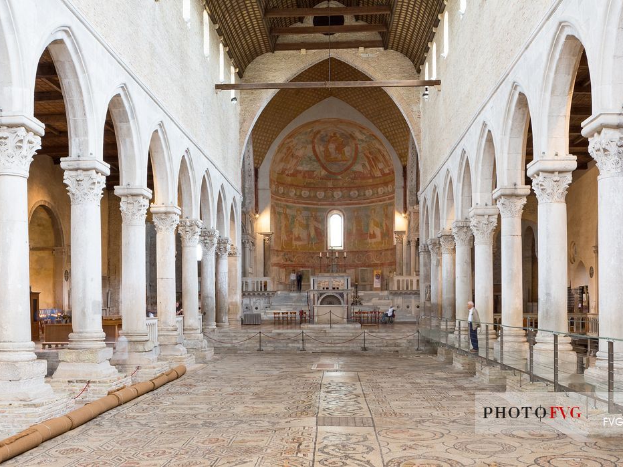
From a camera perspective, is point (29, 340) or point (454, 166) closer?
point (29, 340)

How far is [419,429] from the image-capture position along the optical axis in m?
10.1

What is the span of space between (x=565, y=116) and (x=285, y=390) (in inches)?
307

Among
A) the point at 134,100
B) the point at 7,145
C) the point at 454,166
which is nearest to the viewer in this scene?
the point at 7,145

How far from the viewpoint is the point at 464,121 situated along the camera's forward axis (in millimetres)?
21437

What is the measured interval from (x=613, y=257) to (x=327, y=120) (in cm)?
3401

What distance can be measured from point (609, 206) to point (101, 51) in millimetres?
10029

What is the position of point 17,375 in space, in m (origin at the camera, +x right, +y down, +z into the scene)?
(-4.28, 2.07, 10.17)

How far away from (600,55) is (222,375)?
11.8 m

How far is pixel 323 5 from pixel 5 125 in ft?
80.2

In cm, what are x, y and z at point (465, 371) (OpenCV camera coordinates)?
(399, 358, 1799)

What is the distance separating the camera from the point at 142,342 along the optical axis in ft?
54.5

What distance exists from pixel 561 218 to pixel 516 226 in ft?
9.90

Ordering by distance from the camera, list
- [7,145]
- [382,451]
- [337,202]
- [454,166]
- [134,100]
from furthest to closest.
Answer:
[337,202] > [454,166] > [134,100] > [7,145] > [382,451]

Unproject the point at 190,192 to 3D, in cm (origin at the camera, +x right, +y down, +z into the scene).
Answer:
(-400, -135, 2301)

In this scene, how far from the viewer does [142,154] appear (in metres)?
17.0

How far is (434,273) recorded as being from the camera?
29231mm

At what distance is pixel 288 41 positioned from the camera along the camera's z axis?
32133 mm

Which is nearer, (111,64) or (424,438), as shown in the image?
(424,438)

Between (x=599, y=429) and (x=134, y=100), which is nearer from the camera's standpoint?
(x=599, y=429)

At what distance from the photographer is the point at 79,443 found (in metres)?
9.55

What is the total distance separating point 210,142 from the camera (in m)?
26.0

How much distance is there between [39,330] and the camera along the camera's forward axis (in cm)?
2566
